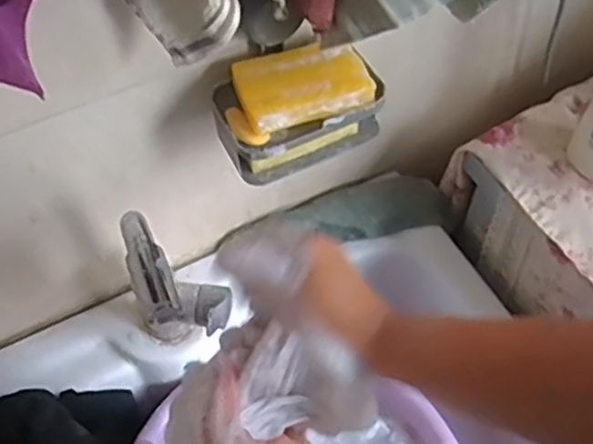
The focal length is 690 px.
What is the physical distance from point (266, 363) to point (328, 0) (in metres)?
0.247

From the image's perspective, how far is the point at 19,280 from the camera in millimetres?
678

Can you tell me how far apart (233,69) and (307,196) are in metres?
0.242

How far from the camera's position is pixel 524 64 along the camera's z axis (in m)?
0.813

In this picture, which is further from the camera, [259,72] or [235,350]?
[259,72]

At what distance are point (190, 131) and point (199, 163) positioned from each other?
5.1cm

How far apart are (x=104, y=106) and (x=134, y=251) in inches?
5.02

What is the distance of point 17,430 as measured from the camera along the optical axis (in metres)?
0.654

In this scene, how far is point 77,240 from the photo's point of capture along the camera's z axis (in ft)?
2.215

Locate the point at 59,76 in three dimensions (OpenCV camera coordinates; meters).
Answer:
(-0.179, -0.109, 0.526)

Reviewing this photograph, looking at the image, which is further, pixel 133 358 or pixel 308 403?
pixel 133 358

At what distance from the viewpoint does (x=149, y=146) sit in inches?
24.87

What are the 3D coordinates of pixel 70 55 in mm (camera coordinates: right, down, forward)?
(-168, -123, 519)

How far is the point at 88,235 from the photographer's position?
2.225 ft

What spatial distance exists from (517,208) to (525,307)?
0.376ft

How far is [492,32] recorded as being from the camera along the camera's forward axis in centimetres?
73.7

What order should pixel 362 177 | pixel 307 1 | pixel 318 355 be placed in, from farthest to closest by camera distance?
pixel 362 177, pixel 307 1, pixel 318 355

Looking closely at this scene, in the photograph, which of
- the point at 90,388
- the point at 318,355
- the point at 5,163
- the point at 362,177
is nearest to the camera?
the point at 318,355

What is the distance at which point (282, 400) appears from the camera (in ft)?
1.362

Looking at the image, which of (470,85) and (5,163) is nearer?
(5,163)

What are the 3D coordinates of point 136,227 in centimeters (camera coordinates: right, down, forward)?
(-12.8, 0.5, 54.9)

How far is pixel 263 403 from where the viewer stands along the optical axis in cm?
40.9

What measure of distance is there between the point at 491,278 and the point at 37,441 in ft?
1.671
